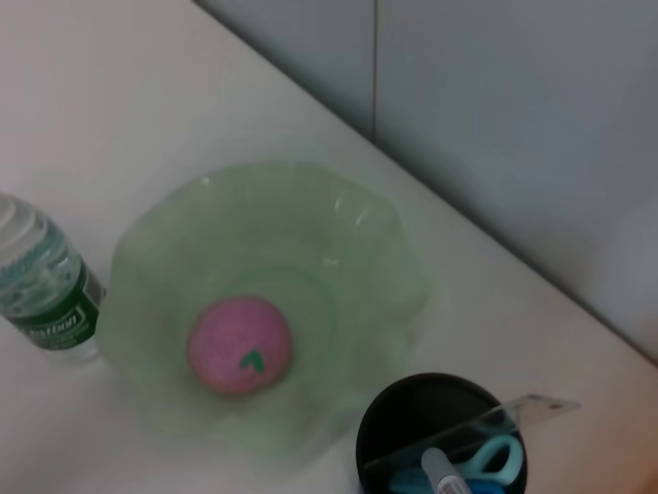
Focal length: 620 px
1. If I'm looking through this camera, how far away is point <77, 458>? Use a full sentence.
Point <77, 458> lies at roughly 40.9 cm from the camera.
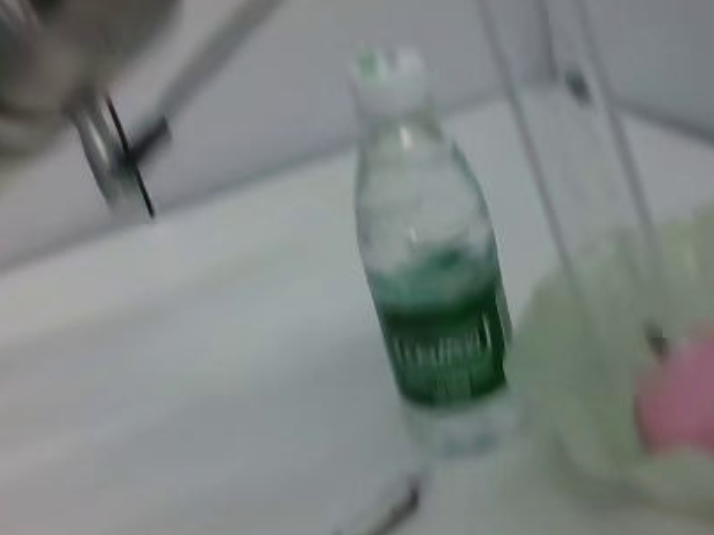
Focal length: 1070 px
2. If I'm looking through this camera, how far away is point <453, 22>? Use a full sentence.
Point <453, 22> lies at roughly 89.6 cm from the camera.
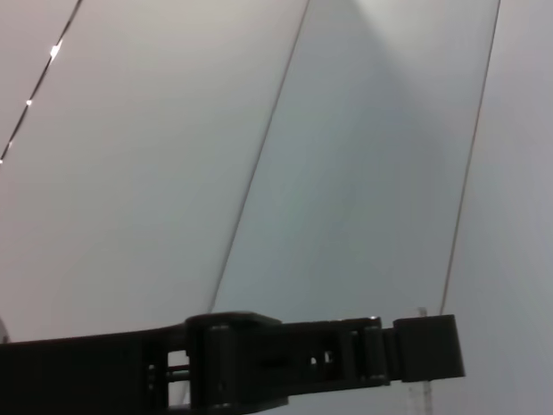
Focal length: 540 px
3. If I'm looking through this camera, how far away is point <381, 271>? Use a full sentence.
Point <381, 271> lies at roughly 64.1 cm from the camera.
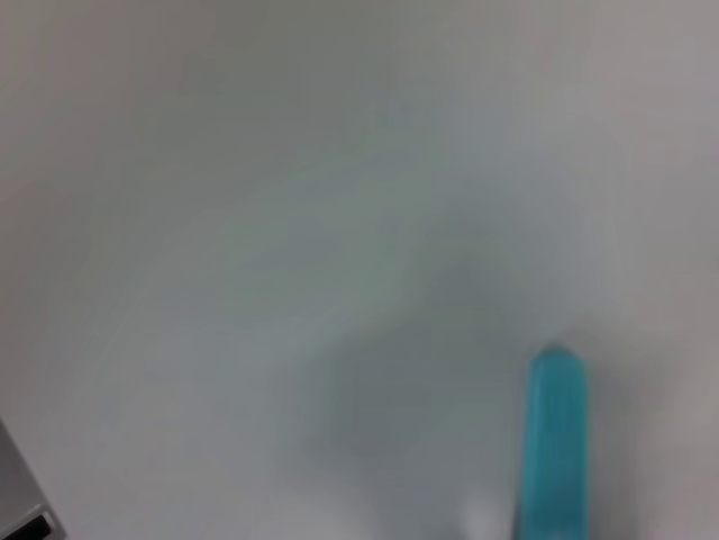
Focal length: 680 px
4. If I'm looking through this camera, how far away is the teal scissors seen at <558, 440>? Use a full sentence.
The teal scissors seen at <558, 440> lies at roughly 17.5 cm from the camera.
